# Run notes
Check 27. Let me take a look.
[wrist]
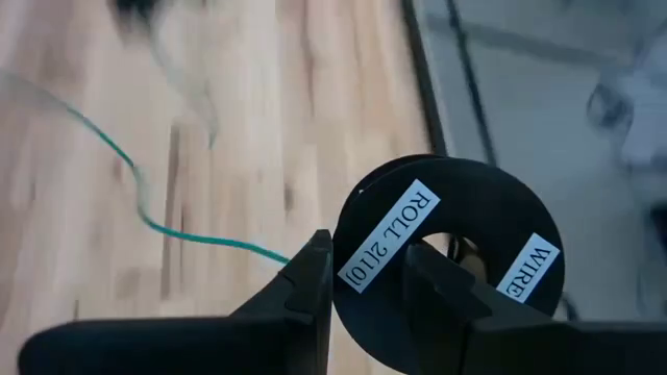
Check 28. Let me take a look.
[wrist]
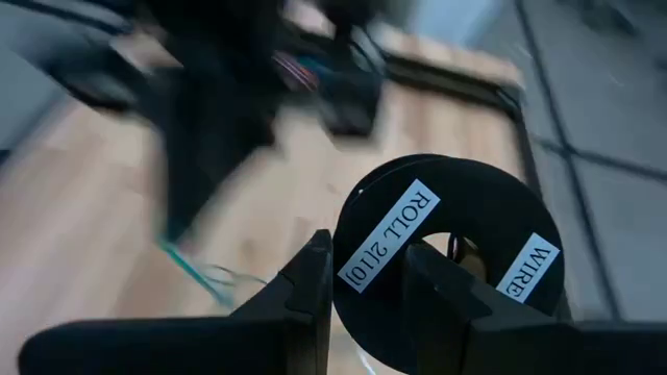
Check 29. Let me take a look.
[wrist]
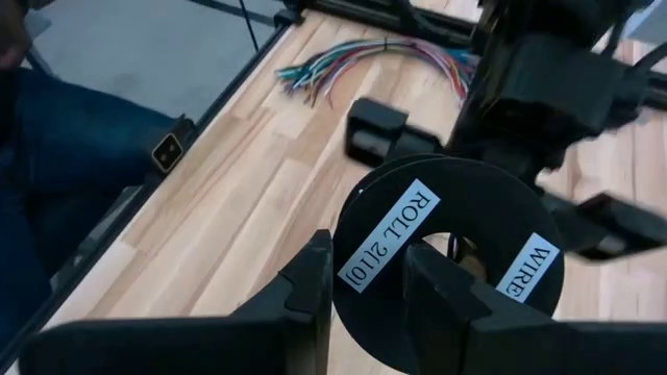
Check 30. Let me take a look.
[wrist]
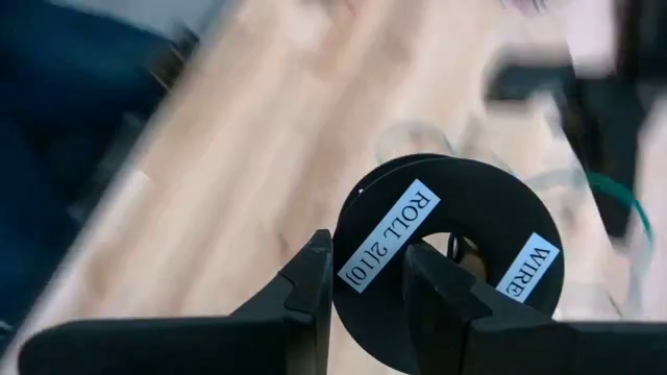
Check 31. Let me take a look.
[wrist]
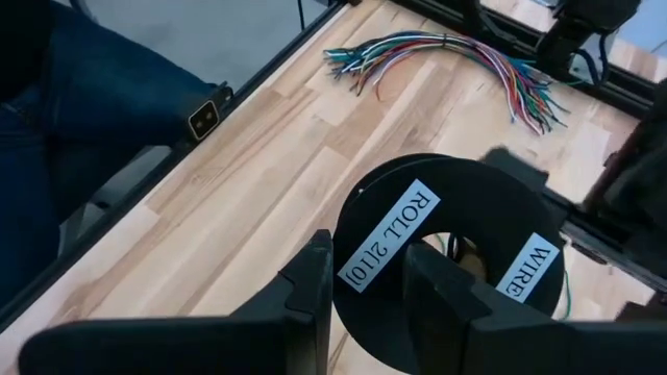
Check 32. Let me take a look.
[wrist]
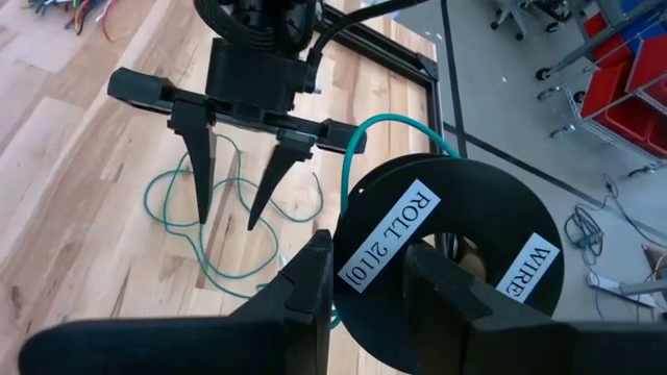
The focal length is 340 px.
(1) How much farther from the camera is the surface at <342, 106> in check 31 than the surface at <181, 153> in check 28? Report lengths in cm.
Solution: 34.8 centimetres.
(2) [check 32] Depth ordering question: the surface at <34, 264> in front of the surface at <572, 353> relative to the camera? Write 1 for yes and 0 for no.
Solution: 0
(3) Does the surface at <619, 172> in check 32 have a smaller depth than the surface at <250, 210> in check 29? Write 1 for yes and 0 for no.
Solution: 0
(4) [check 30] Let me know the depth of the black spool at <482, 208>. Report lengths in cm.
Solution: Around 10.6 centimetres.
